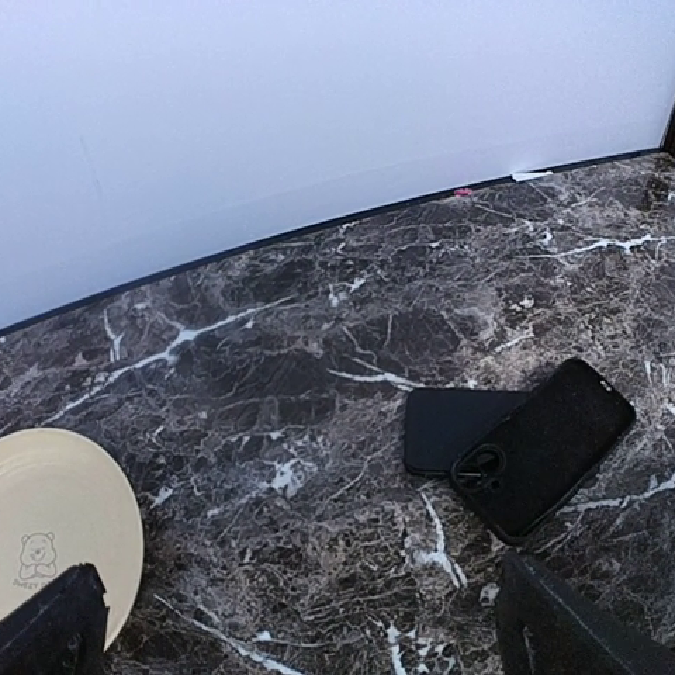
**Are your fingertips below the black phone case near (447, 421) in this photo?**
yes

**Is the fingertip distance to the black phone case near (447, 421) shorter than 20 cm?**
no

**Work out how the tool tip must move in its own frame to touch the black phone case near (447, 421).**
right: 10.9 cm / down: 10.2 cm / forward: 21.9 cm

